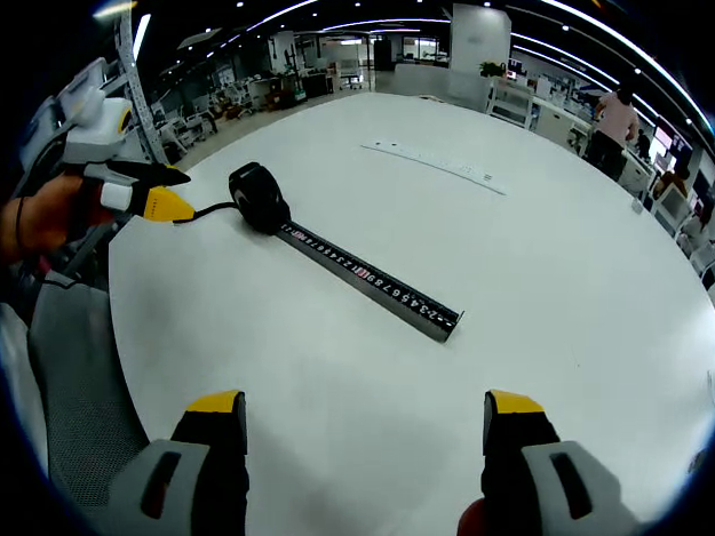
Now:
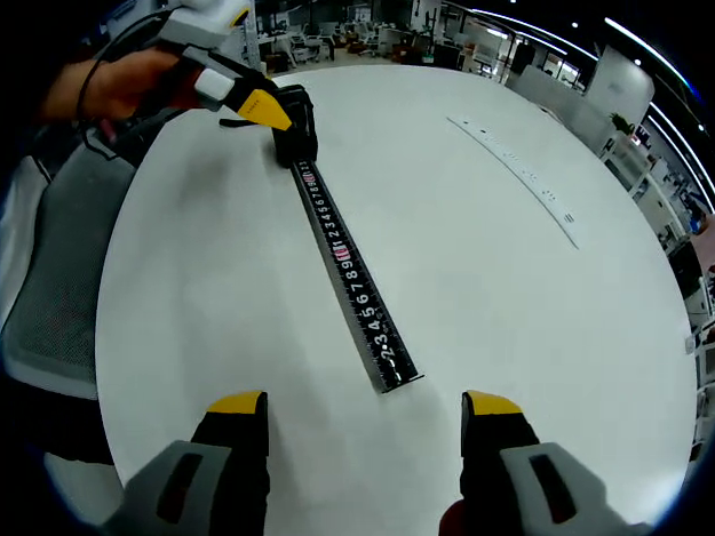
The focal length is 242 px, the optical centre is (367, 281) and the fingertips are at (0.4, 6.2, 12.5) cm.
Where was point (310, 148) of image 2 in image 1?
[283, 212]
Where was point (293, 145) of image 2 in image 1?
[267, 215]
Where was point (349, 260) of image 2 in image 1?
[370, 274]
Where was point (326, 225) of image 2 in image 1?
[338, 260]
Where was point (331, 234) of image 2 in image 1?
[346, 265]
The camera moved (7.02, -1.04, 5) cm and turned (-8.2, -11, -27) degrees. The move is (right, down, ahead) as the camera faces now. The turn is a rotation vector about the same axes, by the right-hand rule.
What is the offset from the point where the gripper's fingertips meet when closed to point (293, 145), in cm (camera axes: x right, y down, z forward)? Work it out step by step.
Same point in image 1: (267, 215)
Lens distortion: too large to triangulate
Depth ≈ 22.0 cm
Right of the camera ≈ -7.9 cm
Down from the camera ≈ -14.5 cm
Offset = (right, down, depth) − fingertips = (-7.9, -14.5, 22.0) − (0.4, 6.2, 12.5) = (-8.3, -20.7, 9.5) cm
Would the fingertips close on that exact spot? no
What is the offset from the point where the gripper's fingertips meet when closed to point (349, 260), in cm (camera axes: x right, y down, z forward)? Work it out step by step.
Same point in image 1: (370, 274)
Lens distortion: small
With the camera's turn undone = (370, 274) rotated by (8.2, 11, 27) degrees = (427, 253)
Shift in x = 427 − 349 = 78 px
Pixels from centre = 427 − 367 = 60 px
Depth = (focal length × move right − pixels from centre × move ahead) ÷ shift = (242 × 7.02 − 60 × 5) ÷ 78 = (1698.84 − 300) ÷ 78 = 1398.84 ÷ 78 = 17.9 cm
Right of the camera = (x − centre x) × depth ÷ focal length = (349 − 367) × 17.9 ÷ 242 = -1.3 cm
Down from the camera = (y − centre y) × depth ÷ focal length = (260 − 281) × 17.9 ÷ 242 = -1.6 cm
Offset = (right, down, depth) − fingertips = (-1.3, -1.6, 17.9) − (0.4, 6.2, 12.5) = (-1.7, -7.8, 5.4) cm
Would the fingertips close on that exact spot? no
